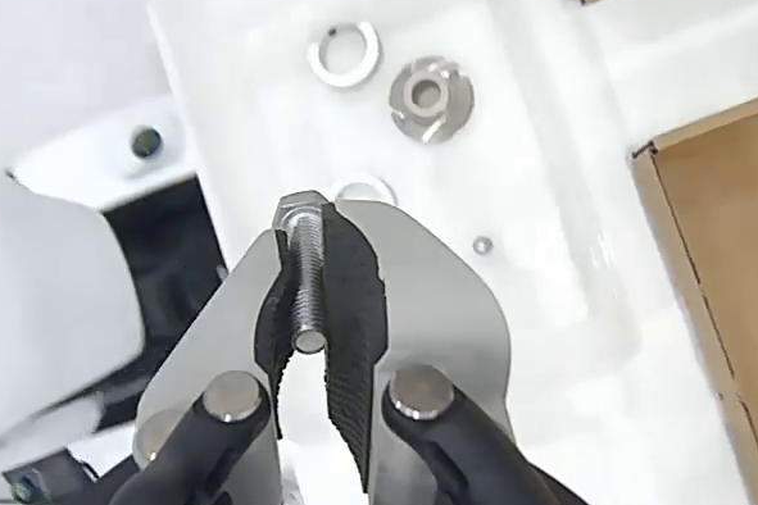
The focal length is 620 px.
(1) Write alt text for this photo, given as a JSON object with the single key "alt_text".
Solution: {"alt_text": "A robotic gripper holds a metal bolt above a white surface with small metal parts scattered on it."}
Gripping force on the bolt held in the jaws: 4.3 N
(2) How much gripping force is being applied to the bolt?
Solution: 4.3 N
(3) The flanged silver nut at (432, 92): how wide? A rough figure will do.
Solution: 55 mm.
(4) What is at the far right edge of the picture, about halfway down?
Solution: Part of a brown cardboard box
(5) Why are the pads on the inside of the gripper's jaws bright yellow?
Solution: They aren't yellow; they're black.
